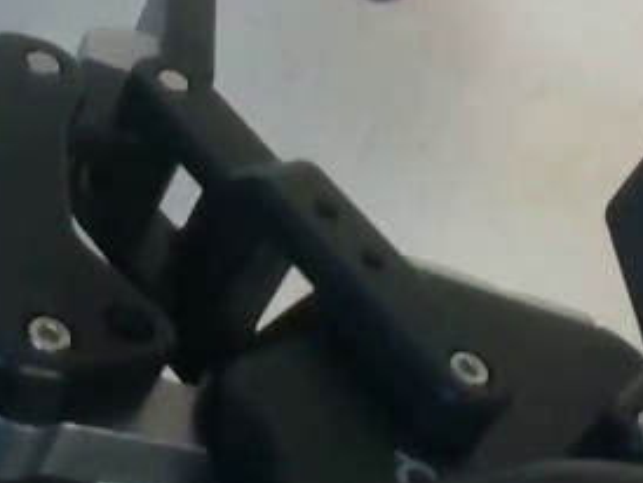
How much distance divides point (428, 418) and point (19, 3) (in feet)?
0.70

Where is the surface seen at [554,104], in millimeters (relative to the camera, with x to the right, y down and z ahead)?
(56, -33, 350)

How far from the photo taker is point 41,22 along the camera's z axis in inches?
12.84

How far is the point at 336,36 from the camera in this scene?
13.14 inches

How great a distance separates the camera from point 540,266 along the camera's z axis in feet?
1.25

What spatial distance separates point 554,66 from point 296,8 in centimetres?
6.3

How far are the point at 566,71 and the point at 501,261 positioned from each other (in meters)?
0.06

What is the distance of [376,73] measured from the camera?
0.34 meters

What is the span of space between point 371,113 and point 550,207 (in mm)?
55

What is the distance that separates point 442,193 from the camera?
0.36 m

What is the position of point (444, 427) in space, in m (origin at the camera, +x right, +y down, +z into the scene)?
(0.012, 0.018, 0.138)

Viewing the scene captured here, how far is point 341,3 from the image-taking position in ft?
1.08

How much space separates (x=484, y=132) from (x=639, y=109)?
1.45 inches

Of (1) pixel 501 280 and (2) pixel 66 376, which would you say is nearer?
(2) pixel 66 376

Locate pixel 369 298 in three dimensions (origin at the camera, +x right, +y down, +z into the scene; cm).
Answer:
(0.5, 0.6, 14.8)

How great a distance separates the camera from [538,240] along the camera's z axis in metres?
0.38

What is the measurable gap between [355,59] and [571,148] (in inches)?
2.37

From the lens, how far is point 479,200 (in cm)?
36.6

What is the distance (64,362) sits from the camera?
0.14 metres
